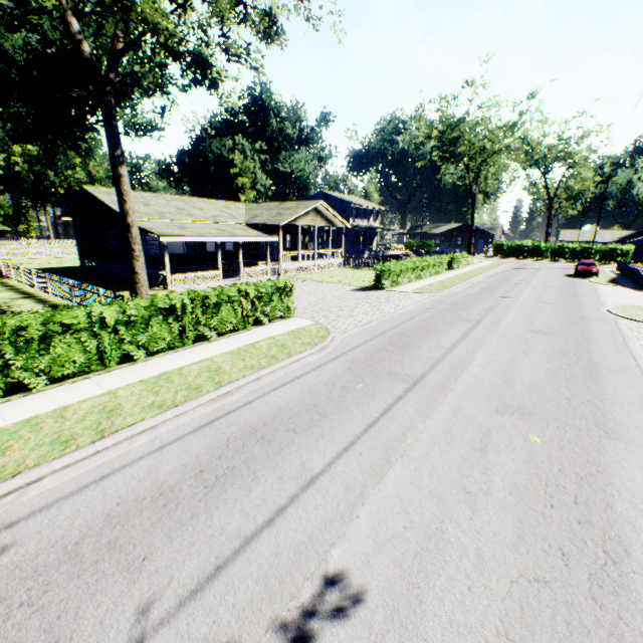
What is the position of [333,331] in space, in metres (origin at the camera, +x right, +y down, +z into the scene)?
(0.47, 0.39, 13.14)

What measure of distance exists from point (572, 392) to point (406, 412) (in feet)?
15.7

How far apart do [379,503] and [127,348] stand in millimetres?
7990

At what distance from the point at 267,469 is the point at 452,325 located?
38.0 feet

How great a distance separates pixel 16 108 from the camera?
36781mm

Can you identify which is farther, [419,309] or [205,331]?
[419,309]

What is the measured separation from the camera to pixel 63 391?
7.66m

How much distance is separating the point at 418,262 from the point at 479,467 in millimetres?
23116

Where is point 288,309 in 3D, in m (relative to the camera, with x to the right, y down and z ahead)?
(-1.50, -0.53, 14.76)

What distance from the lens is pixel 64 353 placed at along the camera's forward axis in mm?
7961

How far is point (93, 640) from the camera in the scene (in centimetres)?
314

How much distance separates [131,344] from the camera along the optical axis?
1012 cm

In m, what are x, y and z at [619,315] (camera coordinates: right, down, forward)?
(15.58, -0.29, 16.81)

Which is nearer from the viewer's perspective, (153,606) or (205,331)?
(153,606)

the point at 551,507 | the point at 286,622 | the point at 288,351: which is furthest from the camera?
the point at 288,351

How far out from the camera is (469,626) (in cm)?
333

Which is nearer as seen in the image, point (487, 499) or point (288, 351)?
point (487, 499)

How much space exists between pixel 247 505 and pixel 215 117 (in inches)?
3092

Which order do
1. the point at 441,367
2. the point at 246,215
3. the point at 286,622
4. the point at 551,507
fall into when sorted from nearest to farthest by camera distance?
1. the point at 286,622
2. the point at 551,507
3. the point at 441,367
4. the point at 246,215

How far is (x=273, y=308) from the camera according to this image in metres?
13.6

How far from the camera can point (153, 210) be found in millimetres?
24016

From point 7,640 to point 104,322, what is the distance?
22.6ft

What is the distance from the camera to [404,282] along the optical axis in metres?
24.9
